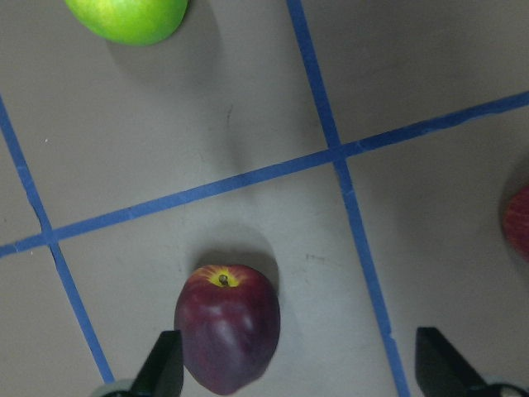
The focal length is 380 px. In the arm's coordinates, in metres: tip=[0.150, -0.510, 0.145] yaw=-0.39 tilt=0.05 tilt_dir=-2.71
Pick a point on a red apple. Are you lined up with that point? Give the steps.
Red apple: pixel (226, 313)
Spot straight below the gripper: (290, 246)
Gap right in the image ≈ -0.042 m
Gap up in the image ≈ -0.025 m
Image right, in the arm's axes = (cos(yaw), sin(yaw)) = (cos(-0.39), sin(-0.39)) = (0.925, -0.380)
Image up, in the arm's axes = (-sin(yaw), cos(yaw)) = (0.380, 0.925)
Move = gap right × image right + gap up × image up = -0.042 × (0.925, -0.380) + (-0.025) × (0.380, 0.925) = (-0.048, -0.007) m
Goal = tip + move = (0.150, -0.510) + (-0.048, -0.007) = (0.102, -0.517) m
Distance to move = √((-0.048)² + (-0.007)²) = 0.049 m
Lined up (within 0.02 m)? 0.049 ≥ 0.02, so no
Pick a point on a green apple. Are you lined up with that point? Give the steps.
Green apple: pixel (133, 22)
Spot straight below the gripper: (290, 246)
Gap right in the image ≈ -0.089 m
Gap up in the image ≈ 0.151 m
Image right, in the arm's axes = (cos(yaw), sin(yaw)) = (cos(-0.39), sin(-0.39)) = (0.925, -0.380)
Image up, in the arm's axes = (-sin(yaw), cos(yaw)) = (0.380, 0.925)
Move = gap right × image right + gap up × image up = -0.089 × (0.925, -0.380) + 0.151 × (0.380, 0.925) = (-0.025, 0.173) m
Goal = tip + move = (0.150, -0.510) + (-0.025, 0.173) = (0.125, -0.337) m
Distance to move = √((-0.025)² + 0.173²) = 0.175 m
Lined up (within 0.02 m)? 0.175 ≥ 0.02, so no
